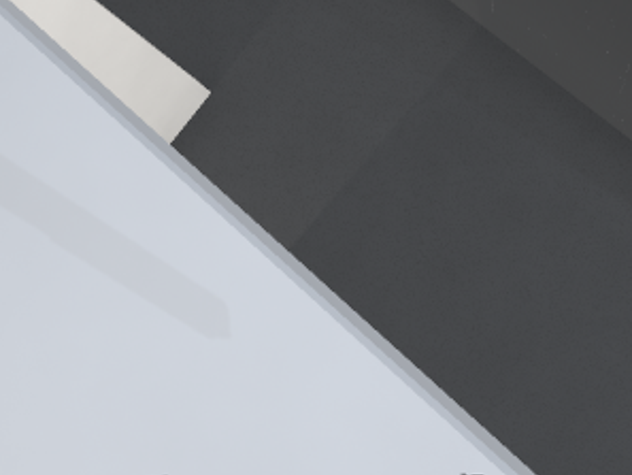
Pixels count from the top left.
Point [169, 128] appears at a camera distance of 0.829 metres.
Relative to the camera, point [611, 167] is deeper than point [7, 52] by 0.546 metres.
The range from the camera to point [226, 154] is 0.843 metres.
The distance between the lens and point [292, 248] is 0.822 metres.
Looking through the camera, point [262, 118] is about 0.838 metres away.
